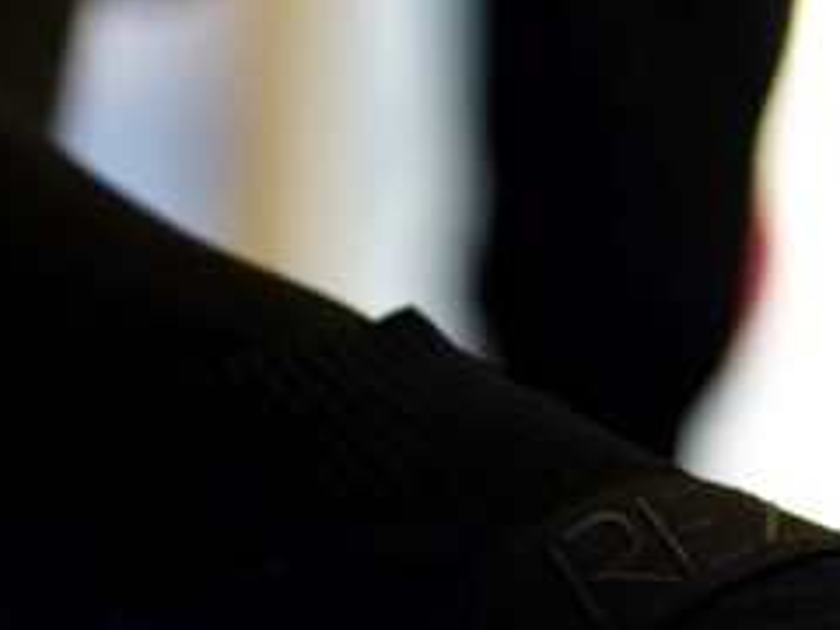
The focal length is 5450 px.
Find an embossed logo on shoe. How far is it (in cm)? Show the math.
Pixel: (666, 547)
Edges: (558, 572), (827, 533)
Size in the image = √((827 - 558)² + (572 - 533)²) = 272 px
Real size ≈ 5.3 cm
Depth = focal length · real size / size in the image = 5450 · 5.3 / 272 = 106.2 cm
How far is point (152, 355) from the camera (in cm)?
110.2
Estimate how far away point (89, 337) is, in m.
1.106
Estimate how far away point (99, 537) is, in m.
1.102
